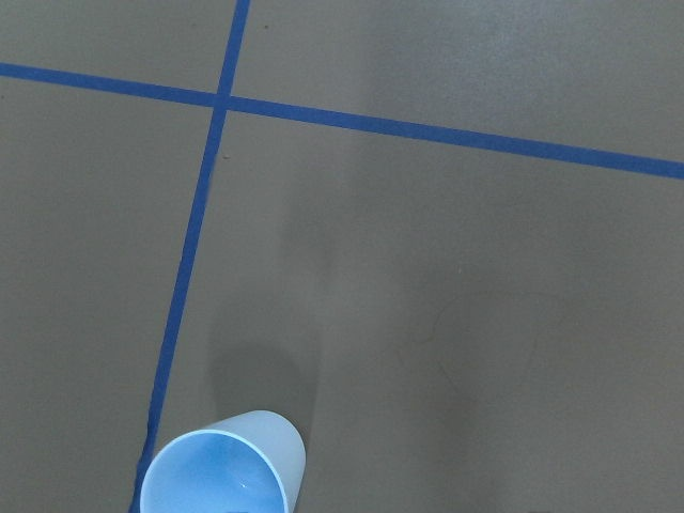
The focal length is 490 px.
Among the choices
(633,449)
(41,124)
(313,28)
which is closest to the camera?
(633,449)

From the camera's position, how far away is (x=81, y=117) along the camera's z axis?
360 mm

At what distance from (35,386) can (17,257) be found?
0.312 feet

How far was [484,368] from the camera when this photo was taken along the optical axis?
1.008 feet

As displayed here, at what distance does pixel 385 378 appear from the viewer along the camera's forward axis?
1.037 ft

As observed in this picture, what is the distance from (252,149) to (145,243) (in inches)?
3.95

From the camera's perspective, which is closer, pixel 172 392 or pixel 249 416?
pixel 249 416

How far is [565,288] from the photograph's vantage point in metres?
0.303

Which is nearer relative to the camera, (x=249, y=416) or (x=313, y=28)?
(x=249, y=416)

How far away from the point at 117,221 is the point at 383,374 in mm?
214

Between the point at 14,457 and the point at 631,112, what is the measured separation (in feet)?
1.565

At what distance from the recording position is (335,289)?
0.324 meters

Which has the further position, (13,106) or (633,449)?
(13,106)

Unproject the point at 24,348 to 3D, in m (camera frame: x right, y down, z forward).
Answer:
(-0.230, 0.068, 0.356)

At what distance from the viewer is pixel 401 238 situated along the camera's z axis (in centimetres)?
32.0

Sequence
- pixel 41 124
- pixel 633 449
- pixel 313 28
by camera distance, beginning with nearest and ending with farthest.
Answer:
pixel 633 449 → pixel 313 28 → pixel 41 124

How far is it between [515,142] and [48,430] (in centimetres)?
37.6

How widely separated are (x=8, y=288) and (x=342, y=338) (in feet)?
0.822

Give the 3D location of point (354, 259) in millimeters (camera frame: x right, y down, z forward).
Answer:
(8, 3, 324)

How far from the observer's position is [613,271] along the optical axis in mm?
299

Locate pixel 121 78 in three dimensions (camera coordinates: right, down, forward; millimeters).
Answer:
(-160, -128, 357)

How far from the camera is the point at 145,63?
355mm

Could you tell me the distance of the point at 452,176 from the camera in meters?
0.317
